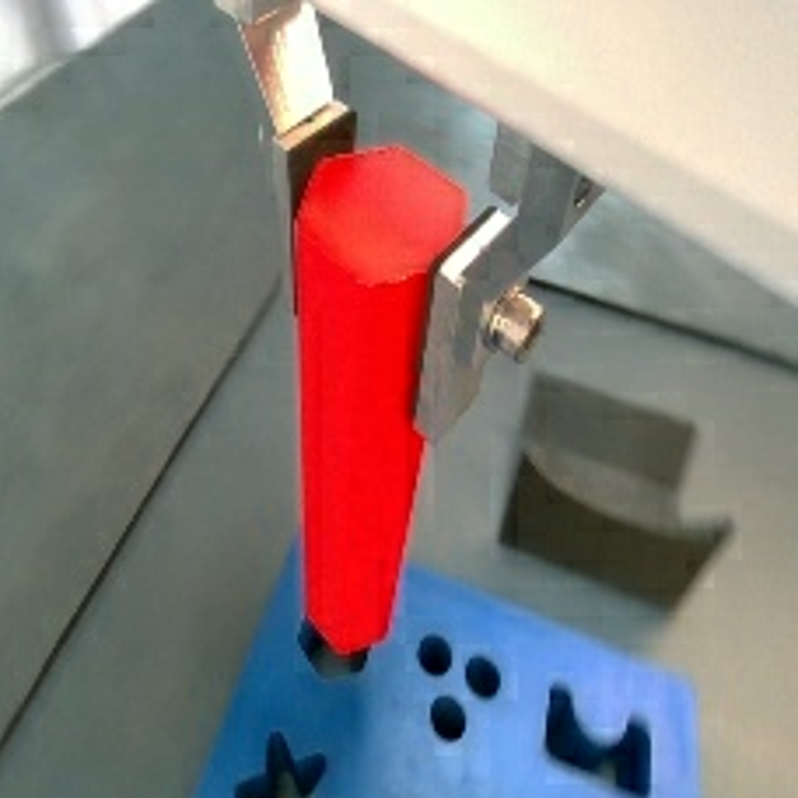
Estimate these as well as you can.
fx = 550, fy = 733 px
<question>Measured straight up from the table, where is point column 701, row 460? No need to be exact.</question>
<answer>0 cm</answer>
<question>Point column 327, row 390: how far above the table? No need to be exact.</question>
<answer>23 cm</answer>
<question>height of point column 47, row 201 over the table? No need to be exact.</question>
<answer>13 cm</answer>
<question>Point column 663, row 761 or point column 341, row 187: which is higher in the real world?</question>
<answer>point column 341, row 187</answer>
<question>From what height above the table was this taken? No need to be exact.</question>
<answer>33 cm</answer>
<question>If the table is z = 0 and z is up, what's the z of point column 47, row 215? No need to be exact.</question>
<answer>13 cm</answer>
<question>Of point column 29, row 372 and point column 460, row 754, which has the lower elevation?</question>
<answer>point column 460, row 754</answer>
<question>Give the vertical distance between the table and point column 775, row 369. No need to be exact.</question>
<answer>0 cm</answer>
